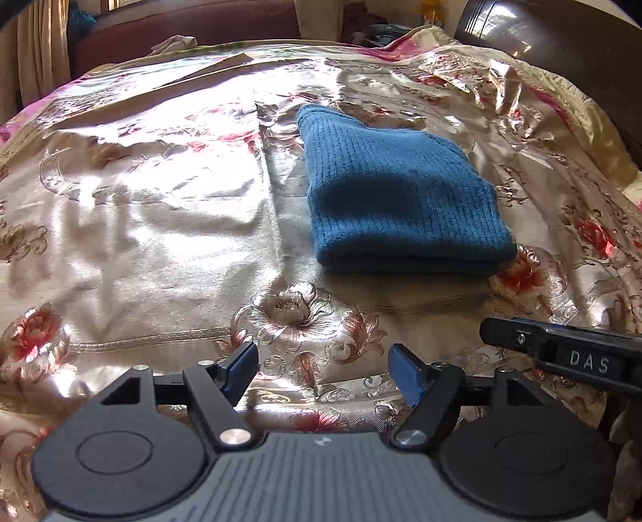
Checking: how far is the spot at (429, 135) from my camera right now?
0.296 metres
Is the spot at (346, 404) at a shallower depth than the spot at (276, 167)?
yes
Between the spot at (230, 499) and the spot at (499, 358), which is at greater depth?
the spot at (499, 358)
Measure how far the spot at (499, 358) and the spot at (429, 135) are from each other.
0.248 metres
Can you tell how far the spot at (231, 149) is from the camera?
0.313 metres
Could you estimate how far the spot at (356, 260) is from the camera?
0.210 metres
